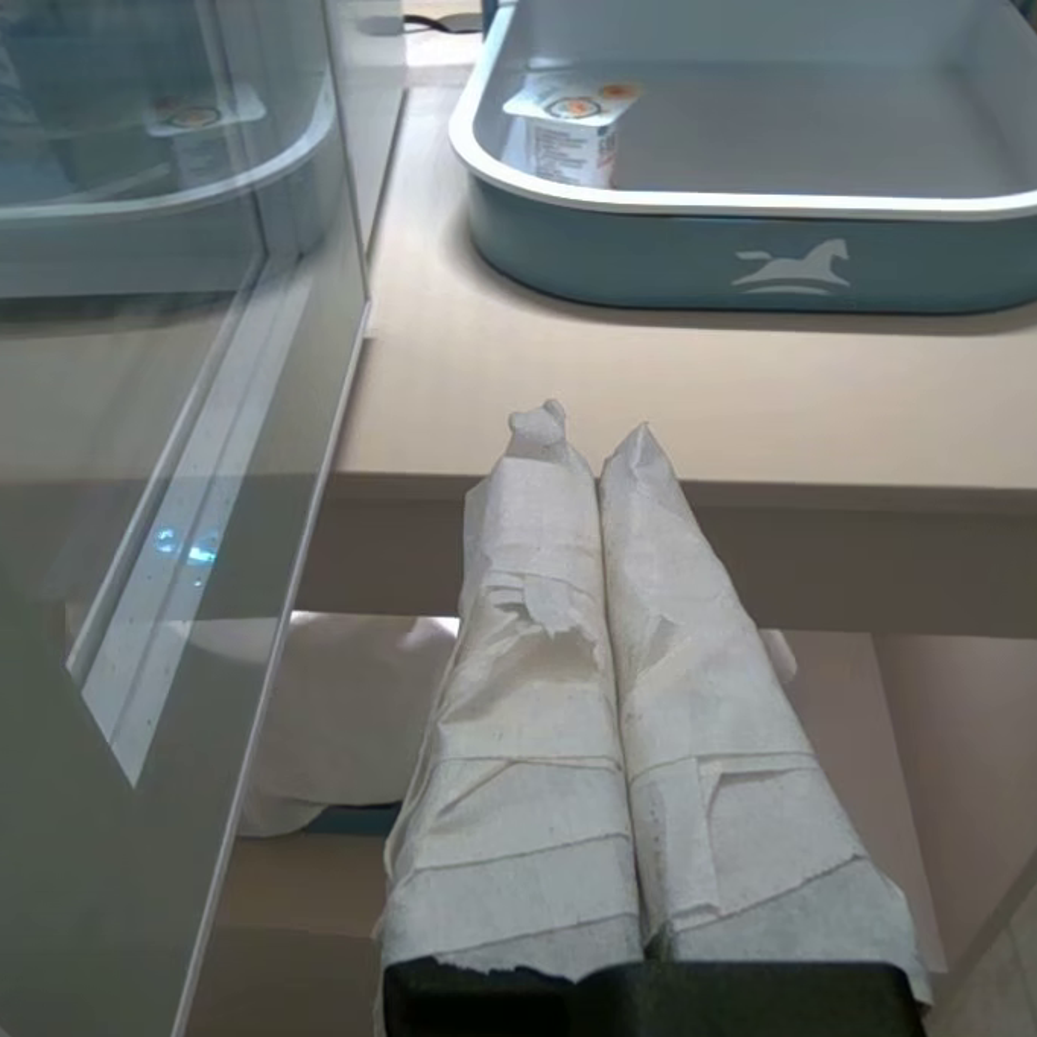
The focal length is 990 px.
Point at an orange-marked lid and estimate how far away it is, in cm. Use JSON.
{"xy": [567, 131], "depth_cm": 52.8}
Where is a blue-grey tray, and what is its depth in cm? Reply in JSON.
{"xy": [791, 250], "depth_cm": 47.8}
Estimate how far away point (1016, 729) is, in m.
0.650
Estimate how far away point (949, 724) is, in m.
0.769
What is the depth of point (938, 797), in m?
0.785
